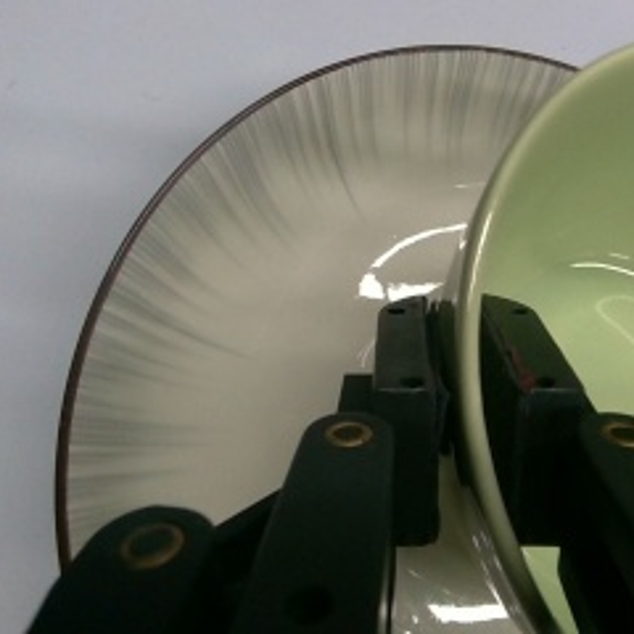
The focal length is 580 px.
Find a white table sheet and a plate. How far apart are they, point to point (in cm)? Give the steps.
White table sheet: at (101, 83), depth ≈ 14.1 cm
Plate: at (299, 225), depth ≈ 13.7 cm
Offset across the image ≈ 6.2 cm
Depth offset = 14.1 - 13.7 = 0.4 cm
Total distance = √(offset across the image² + depth offset²) = √(6.2² + 0.4²) = 6.2 cm
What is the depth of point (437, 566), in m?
0.131
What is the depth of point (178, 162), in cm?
14.2
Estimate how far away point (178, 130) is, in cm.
14.4
